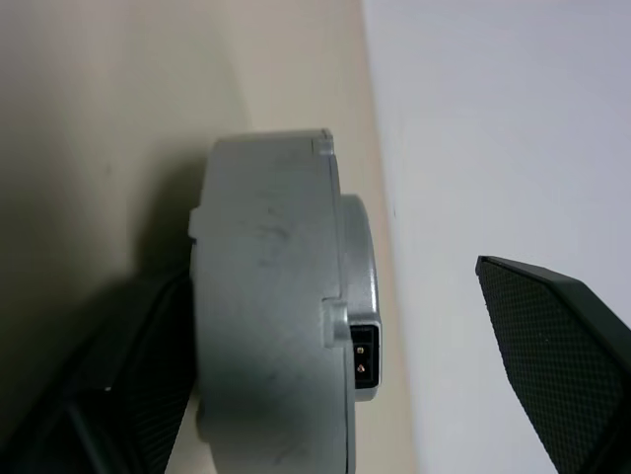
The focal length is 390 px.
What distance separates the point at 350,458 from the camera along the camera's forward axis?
0.247ft

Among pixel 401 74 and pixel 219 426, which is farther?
pixel 401 74

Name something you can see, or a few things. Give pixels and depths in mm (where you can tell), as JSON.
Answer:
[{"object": "lid", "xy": [359, 268]}, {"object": "small connector", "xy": [363, 357], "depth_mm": 78}]

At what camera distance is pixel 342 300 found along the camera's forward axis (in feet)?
0.231

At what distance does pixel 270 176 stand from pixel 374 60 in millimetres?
503

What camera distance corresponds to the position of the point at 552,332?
71 mm

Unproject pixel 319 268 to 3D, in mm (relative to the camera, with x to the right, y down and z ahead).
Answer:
(1, 5, 72)

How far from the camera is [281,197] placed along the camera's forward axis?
7.8 centimetres

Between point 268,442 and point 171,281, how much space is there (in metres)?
0.036

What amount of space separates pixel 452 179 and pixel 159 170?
496 millimetres

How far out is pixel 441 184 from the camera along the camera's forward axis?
53.8 centimetres

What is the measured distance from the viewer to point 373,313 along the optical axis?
0.251 ft

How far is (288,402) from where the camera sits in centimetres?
6.9

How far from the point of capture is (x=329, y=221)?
75mm

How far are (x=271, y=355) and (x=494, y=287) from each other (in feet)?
0.194

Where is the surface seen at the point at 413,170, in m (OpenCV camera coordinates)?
(0.137, -0.095, 0.543)

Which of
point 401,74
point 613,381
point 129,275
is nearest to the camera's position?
point 613,381

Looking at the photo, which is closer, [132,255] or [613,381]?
[613,381]
